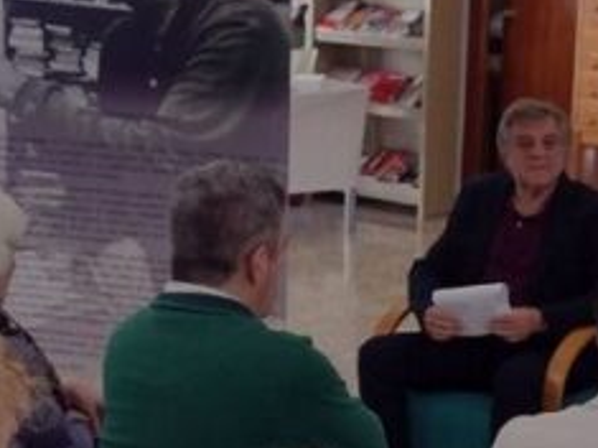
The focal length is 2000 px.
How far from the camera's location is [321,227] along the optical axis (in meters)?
10.6

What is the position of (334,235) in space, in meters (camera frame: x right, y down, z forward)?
(0.19, 0.06, 10.38)

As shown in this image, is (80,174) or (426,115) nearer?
(80,174)

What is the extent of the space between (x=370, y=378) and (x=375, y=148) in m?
6.04

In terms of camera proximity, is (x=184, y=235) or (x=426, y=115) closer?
(x=184, y=235)

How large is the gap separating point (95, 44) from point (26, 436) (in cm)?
181

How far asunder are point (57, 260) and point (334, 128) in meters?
4.70

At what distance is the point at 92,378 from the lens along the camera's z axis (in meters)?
5.29

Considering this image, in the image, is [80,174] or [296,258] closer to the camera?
[80,174]

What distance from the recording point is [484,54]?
1084 centimetres

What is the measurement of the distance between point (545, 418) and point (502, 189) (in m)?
2.46

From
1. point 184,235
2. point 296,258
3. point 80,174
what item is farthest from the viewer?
point 296,258

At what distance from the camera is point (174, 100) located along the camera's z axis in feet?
18.1

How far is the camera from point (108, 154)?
18.1 feet

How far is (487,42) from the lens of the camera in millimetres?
10839

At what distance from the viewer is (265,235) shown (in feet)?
12.5

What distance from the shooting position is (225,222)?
3742 mm

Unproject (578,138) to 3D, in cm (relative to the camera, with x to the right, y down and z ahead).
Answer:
(138, -42, 987)

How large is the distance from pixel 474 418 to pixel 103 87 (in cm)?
135

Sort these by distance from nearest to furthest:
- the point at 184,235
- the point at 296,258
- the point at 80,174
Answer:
the point at 184,235 < the point at 80,174 < the point at 296,258

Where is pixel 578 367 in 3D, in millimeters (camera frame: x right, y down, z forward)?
(734, 376, 5209)

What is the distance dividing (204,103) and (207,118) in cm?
4

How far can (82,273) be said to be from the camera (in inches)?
219
